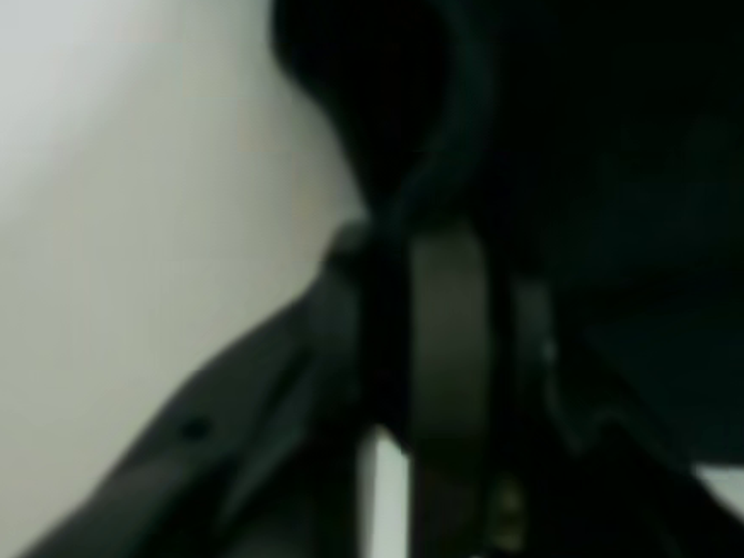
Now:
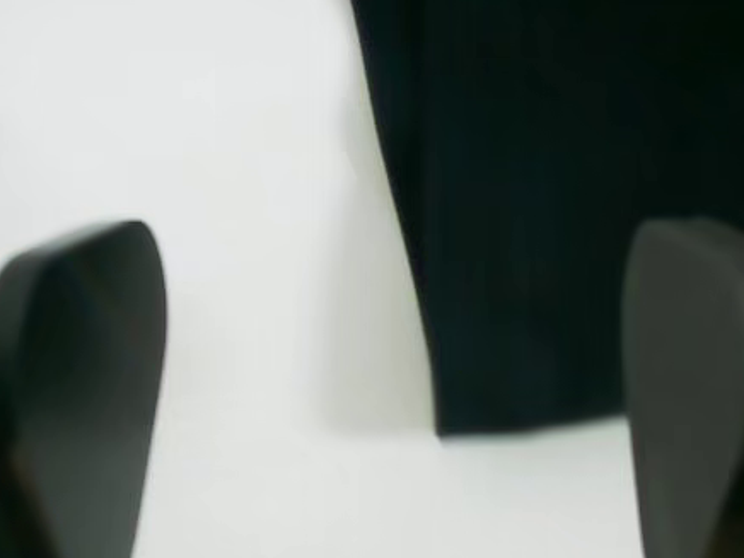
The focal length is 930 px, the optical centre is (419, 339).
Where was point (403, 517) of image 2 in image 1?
out of view
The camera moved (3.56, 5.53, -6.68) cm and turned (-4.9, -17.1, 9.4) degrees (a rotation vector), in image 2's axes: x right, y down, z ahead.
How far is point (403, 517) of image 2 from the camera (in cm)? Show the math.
In image 1: out of view, so can't triangulate
Estimated depth: about 21.2 cm
